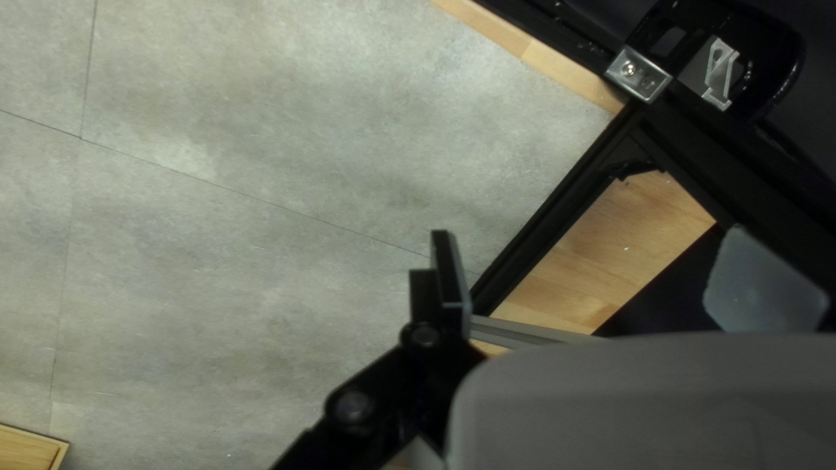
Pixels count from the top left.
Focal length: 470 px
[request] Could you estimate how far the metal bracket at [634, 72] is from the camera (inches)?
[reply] Depth: 11.5 inches.
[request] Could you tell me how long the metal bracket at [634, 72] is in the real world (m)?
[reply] About 0.035 metres.
